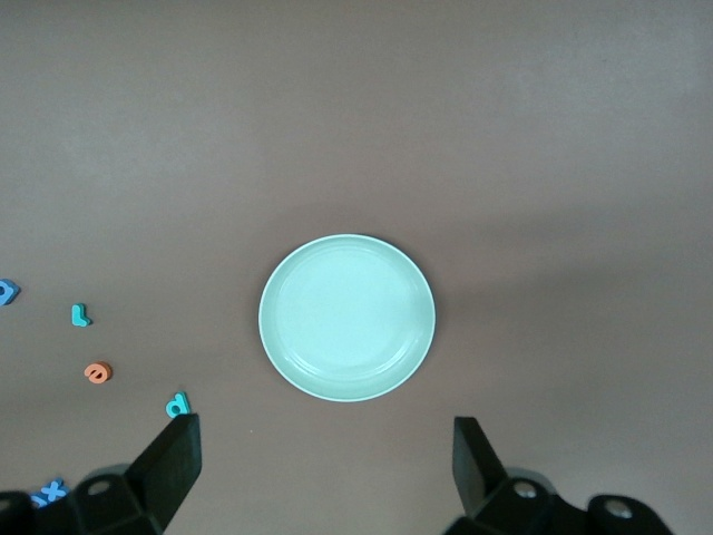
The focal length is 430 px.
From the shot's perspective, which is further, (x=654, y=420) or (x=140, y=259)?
(x=654, y=420)

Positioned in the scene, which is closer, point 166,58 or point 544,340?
point 166,58

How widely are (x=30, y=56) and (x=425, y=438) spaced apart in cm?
61.6

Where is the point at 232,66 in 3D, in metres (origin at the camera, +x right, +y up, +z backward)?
(-0.132, 0.212, -0.447)

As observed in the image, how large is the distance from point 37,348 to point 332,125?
43.7cm

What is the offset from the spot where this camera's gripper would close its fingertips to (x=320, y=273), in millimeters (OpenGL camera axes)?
(-33, 55, -328)

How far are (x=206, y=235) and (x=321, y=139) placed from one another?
0.549 ft

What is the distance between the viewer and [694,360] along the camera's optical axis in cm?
53.2

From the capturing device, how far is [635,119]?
46.8cm

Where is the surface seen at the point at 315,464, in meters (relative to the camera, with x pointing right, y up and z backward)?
(-0.056, -0.251, -0.554)

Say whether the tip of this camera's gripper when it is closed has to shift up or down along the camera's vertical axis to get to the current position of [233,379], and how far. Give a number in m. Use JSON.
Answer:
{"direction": "down", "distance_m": 0.075}

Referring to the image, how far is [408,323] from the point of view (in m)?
0.51

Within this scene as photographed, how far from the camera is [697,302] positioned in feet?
1.69

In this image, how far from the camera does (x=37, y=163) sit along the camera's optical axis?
1.520ft

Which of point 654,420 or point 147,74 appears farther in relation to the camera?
point 654,420

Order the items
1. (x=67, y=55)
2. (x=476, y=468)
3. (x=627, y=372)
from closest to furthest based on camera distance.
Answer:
(x=476, y=468)
(x=67, y=55)
(x=627, y=372)

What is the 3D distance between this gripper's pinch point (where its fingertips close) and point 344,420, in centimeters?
39.9

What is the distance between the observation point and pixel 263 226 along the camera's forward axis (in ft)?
1.59

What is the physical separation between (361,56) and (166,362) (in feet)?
1.36

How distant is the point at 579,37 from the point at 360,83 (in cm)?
23.6

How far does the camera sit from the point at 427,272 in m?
0.50

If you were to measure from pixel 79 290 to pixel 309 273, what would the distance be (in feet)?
0.88

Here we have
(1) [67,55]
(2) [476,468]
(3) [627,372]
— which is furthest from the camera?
(3) [627,372]

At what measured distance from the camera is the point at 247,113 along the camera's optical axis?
0.46 metres

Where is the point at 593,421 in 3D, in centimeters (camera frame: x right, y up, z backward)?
(30.0, -19.6, -54.8)

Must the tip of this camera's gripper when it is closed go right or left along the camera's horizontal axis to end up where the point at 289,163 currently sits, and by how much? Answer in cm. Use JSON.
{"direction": "left", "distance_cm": 6.6}

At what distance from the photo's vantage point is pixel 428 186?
479 mm
